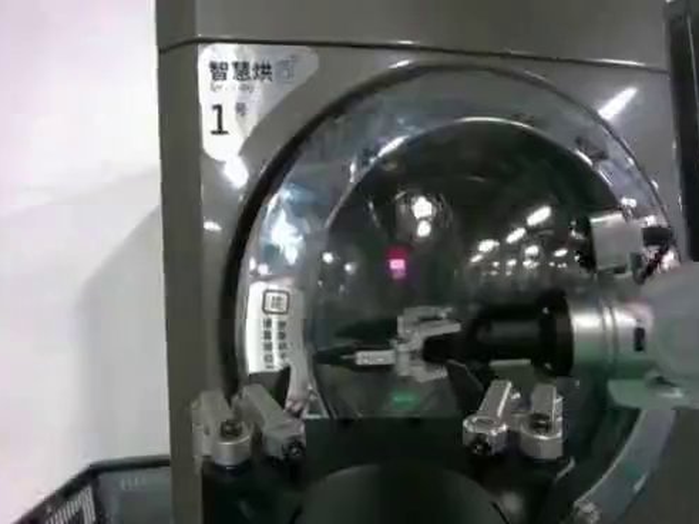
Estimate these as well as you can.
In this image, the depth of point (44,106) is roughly 47.5 in.
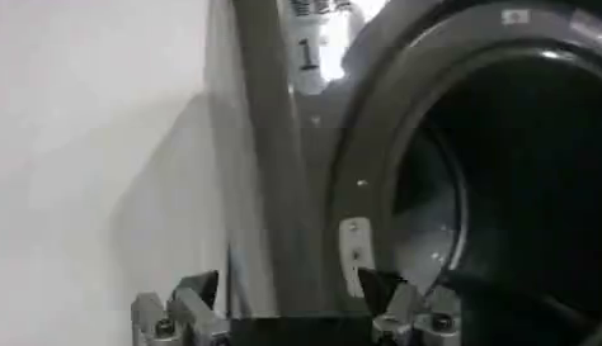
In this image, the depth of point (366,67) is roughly 17.9 in.
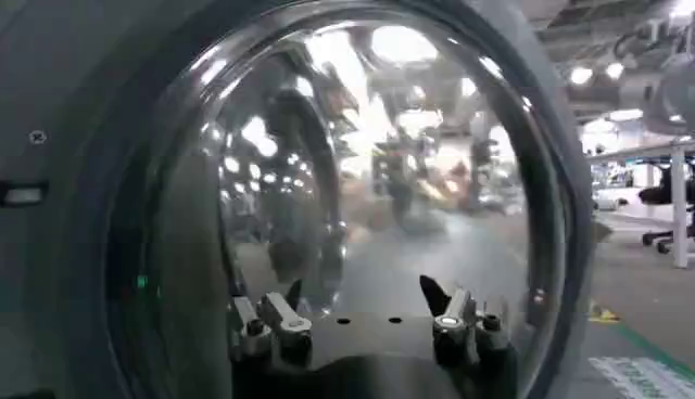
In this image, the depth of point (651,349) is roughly 49.0 in.
